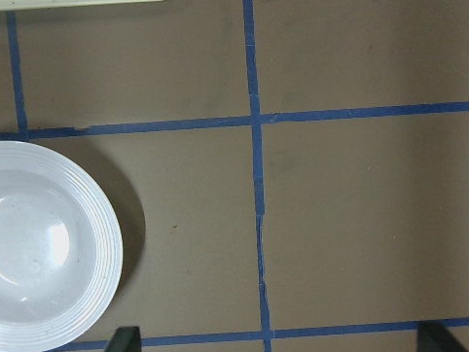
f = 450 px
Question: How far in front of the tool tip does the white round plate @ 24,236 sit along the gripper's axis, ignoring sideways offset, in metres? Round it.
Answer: 0.33m

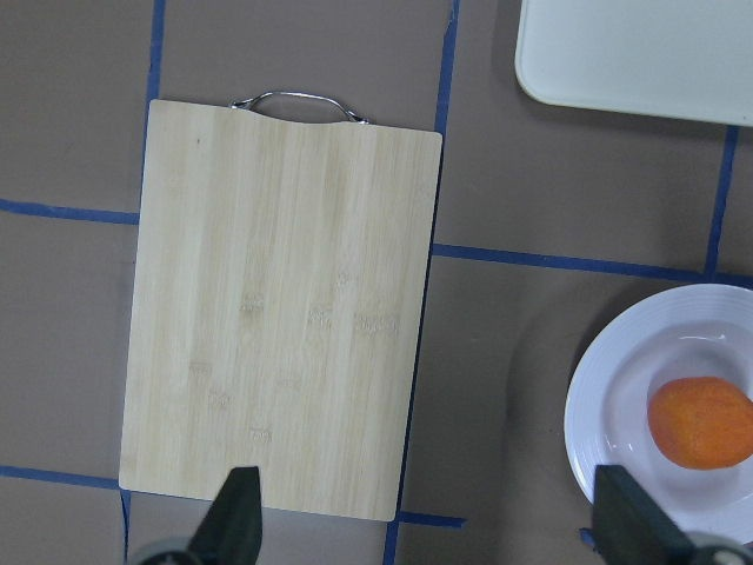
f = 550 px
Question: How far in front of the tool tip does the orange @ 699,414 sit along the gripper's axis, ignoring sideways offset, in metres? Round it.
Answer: 0.24m

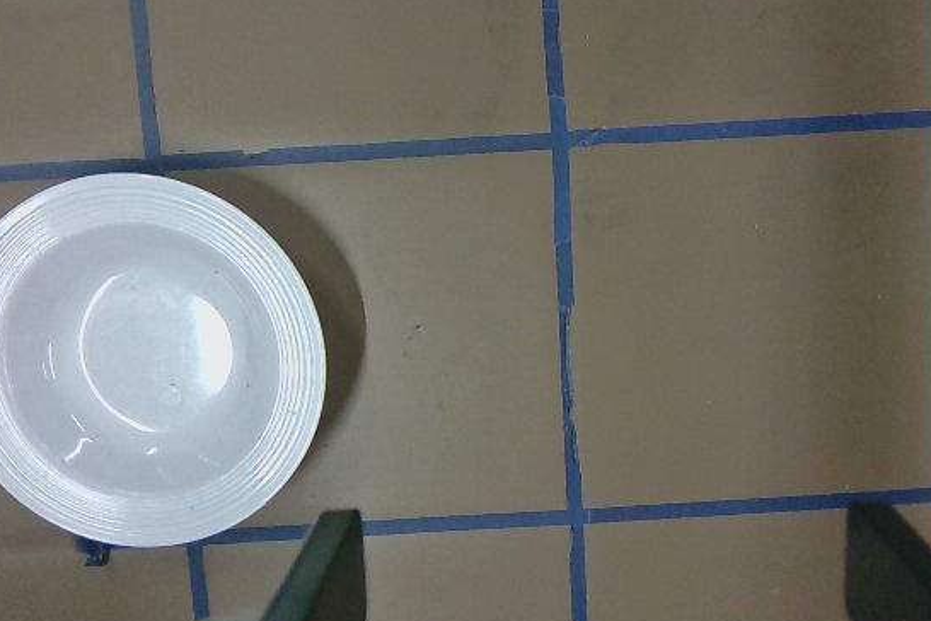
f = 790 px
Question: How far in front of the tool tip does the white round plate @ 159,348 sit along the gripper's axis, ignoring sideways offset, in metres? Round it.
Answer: 0.33m

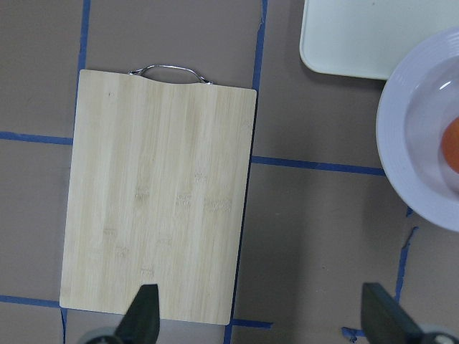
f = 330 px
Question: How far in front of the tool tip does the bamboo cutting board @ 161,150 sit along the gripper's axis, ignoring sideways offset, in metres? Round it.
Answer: 0.30m

